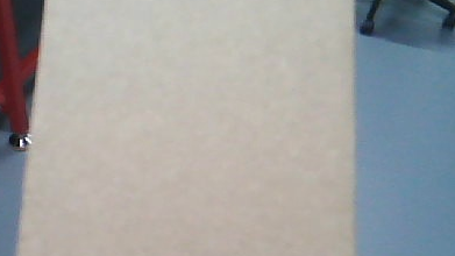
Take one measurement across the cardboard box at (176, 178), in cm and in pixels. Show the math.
Physical size ≈ 4.6 cm
Opposite edges: (25, 178), (354, 178)
Apparent size = 354 - 25 = 329 px
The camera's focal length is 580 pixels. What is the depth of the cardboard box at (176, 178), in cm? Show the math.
Depth = focal length · physical size / apparent size = 580 · 4.6 / 329 = 8.1 cm
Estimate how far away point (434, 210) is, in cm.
111.3
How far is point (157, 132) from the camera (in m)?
0.082
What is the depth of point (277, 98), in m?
0.083
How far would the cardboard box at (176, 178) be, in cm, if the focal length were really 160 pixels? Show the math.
Depth = focal length · physical size / apparent size = 160 · 4.6 / 329 = 2.2 cm
